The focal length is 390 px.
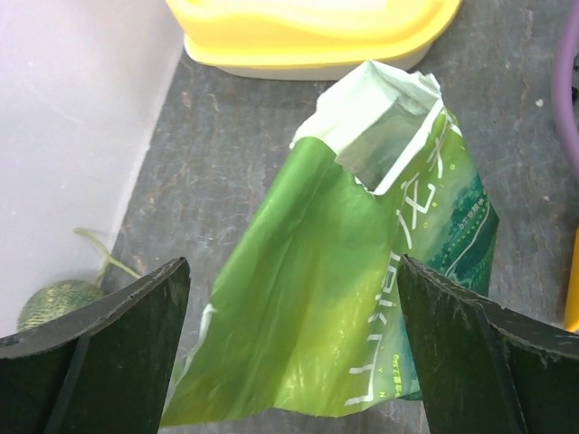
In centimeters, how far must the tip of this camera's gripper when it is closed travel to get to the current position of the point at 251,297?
2.2

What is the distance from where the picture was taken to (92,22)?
0.570 m

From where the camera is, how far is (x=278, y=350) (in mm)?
180

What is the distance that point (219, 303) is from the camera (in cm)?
14.3

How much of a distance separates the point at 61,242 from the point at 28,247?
0.044 meters

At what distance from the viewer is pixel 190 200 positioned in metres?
0.589

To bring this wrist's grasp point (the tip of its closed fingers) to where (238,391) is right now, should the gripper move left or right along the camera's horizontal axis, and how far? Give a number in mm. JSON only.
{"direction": "left", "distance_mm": 23}

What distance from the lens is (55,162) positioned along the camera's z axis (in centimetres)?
57.0

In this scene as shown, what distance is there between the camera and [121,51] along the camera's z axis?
61.4 cm

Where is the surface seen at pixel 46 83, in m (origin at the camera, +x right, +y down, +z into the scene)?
(-0.333, -0.183, 0.540)

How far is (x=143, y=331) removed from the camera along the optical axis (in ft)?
0.342

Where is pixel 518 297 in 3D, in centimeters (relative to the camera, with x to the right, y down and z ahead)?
(21.3, 7.5, 35.5)

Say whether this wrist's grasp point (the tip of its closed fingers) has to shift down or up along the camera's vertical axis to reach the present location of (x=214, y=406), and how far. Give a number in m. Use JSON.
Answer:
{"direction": "down", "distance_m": 0.056}

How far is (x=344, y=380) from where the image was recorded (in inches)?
8.14

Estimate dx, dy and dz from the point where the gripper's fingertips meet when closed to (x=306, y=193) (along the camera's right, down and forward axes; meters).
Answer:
(0.005, -0.029, 0.018)

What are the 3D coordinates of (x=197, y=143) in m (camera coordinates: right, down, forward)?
(-0.142, -0.114, 0.609)

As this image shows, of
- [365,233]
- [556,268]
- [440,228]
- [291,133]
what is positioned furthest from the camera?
[291,133]

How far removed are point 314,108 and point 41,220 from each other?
423 millimetres

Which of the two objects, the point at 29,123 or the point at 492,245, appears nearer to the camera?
the point at 492,245

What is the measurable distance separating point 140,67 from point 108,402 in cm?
65.9

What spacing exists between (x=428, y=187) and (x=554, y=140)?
0.217 m

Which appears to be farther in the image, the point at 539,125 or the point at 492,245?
the point at 539,125

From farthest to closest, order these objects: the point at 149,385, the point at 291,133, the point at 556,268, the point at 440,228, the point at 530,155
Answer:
1. the point at 291,133
2. the point at 530,155
3. the point at 556,268
4. the point at 440,228
5. the point at 149,385

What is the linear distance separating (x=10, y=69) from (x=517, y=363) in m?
0.628

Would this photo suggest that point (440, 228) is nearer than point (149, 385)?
No

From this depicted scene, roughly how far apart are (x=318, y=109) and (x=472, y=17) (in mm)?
318

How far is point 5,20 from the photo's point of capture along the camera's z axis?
0.491 meters
